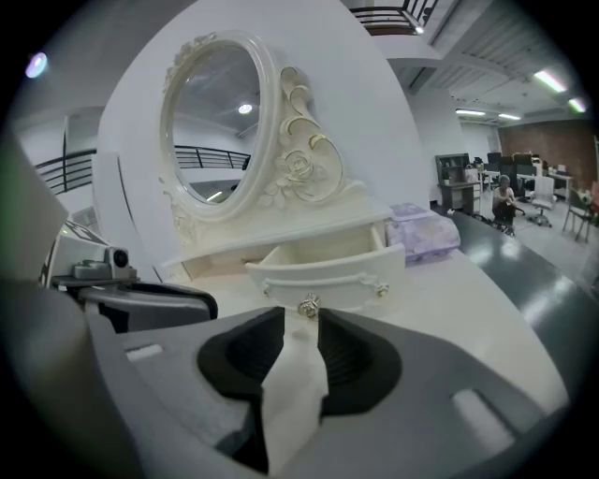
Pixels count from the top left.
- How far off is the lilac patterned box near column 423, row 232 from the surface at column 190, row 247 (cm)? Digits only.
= 71.3
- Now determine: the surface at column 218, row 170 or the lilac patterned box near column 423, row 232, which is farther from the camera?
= surface at column 218, row 170
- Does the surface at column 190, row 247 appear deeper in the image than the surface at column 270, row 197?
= yes
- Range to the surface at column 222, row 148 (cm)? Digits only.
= 451.1
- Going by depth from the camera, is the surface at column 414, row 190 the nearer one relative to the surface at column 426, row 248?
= no
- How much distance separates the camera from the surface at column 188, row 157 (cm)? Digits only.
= 372.4
